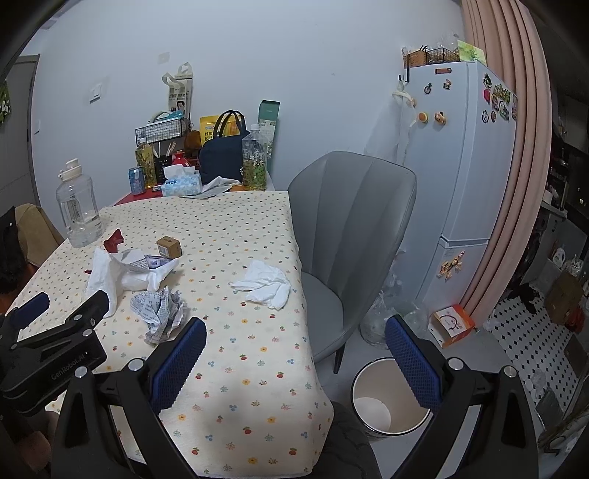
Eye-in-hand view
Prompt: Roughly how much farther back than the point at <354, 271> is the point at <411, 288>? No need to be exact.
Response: 463 mm.

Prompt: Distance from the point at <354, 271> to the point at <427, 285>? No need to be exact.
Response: 606 mm.

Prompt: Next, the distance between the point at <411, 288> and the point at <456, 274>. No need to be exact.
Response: 283 mm.

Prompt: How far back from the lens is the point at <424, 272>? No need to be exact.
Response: 1033 mm.

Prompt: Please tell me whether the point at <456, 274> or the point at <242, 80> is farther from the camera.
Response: The point at <456, 274>.

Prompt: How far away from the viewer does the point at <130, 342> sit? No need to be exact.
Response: 223 mm.

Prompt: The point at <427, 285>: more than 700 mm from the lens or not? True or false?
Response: True.

